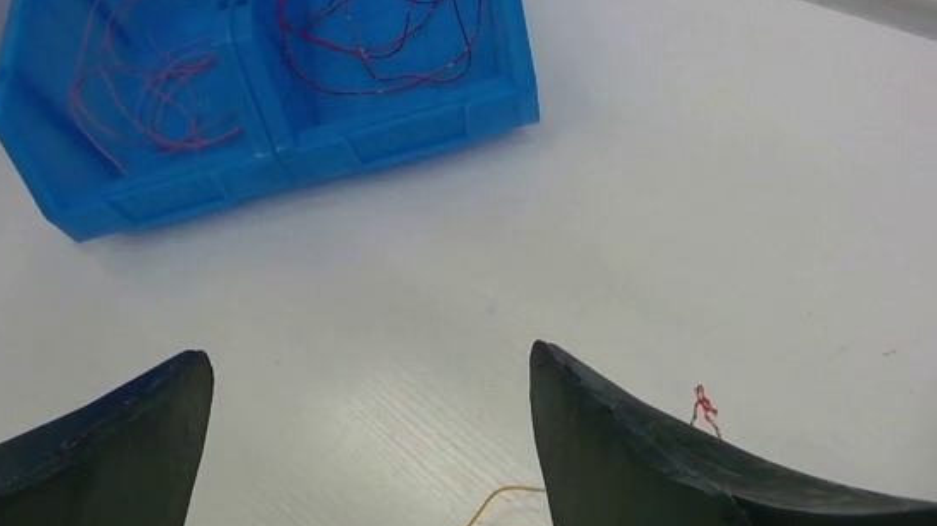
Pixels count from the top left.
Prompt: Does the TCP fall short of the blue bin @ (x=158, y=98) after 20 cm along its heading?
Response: yes

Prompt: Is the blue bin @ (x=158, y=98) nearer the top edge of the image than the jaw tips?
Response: yes

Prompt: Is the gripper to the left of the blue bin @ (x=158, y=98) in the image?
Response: no

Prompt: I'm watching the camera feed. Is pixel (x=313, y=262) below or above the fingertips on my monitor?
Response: above

